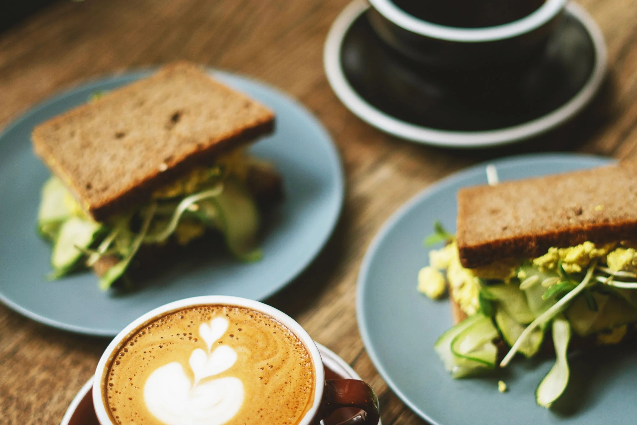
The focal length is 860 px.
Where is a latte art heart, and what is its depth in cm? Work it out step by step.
Pixel: (211, 362)
Opposite edges: (190, 368), (236, 354)
Apparent size = √((236 - 190)² + (368 - 354)²) = 48 px
True size ≈ 1.9 cm
Depth = focal length · true size / apparent size = 860 · 1.9 / 48 = 34.0 cm
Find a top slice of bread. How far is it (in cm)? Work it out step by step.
Pixel: (146, 136)
Opposite edges: (49, 167), (263, 106)
Apparent size = √((263 - 49)² + (167 - 106)²) = 223 px
True size ≈ 11.8 cm
Depth = focal length · true size / apparent size = 860 · 11.8 / 223 = 45.5 cm
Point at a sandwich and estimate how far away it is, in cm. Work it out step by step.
Pixel: (154, 172)
Opposite edges: (37, 216), (272, 129)
Apparent size = √((272 - 37)² + (216 - 129)²) = 251 px
True size ≈ 13.1 cm
Depth = focal length · true size / apparent size = 860 · 13.1 / 251 = 44.9 cm
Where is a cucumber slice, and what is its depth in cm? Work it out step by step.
Pixel: (559, 367)
Opposite edges: (547, 408), (565, 319)
Apparent size = √((565 - 547)² + (408 - 319)²) = 91 px
True size ≈ 3.8 cm
Depth = focal length · true size / apparent size = 860 · 3.8 / 91 = 35.9 cm
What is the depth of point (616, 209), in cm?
37.7
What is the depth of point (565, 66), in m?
0.485
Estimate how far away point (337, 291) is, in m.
0.421
